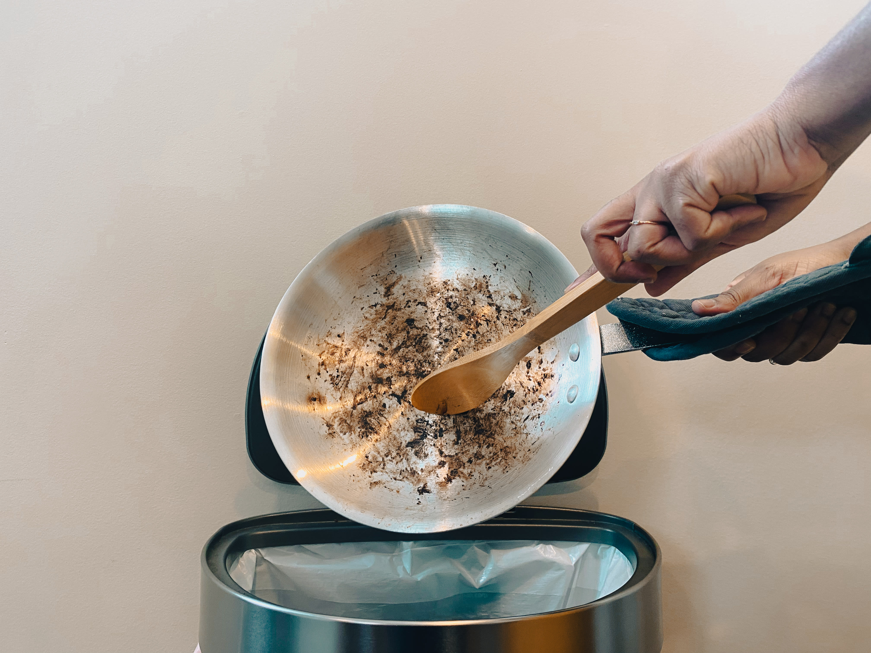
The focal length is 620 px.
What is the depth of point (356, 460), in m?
0.51
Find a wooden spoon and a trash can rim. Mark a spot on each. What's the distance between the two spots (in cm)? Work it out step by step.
Wooden spoon: pixel (510, 349), depth ≈ 46.0 cm
Trash can rim: pixel (507, 520), depth ≈ 54.9 cm
Gap across the image ≈ 15.4 cm
Depth gap = 54.9 - 46.0 = 8.9 cm
Total distance = sqrt(gap across the image^2 + depth gap^2) = sqrt(15.4^2 + 8.9^2) = 17.8 cm
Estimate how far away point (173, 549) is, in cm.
60.9
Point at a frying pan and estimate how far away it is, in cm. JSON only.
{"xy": [406, 338], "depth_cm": 54.1}
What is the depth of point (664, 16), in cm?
63.0
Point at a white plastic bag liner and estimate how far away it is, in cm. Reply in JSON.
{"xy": [434, 578], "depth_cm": 56.5}
